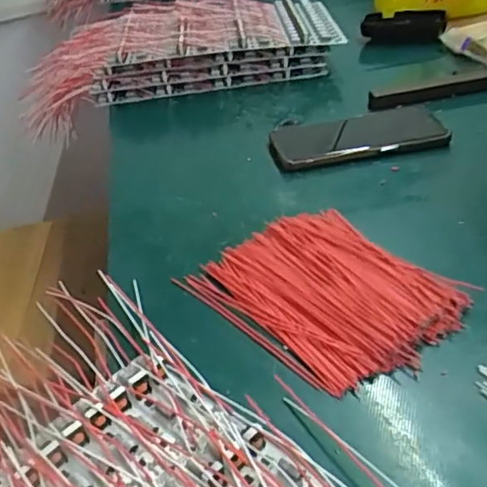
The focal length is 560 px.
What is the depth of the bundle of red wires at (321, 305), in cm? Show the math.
Opposite edges: (173, 281), (470, 305)
True size ≈ 20.0 cm
Size in pixels = √((470 - 173)² + (305 - 281)²) = 298 px
Depth = focal length × true size / size in pixels = 560 × 20.0 / 298 = 37.6 cm
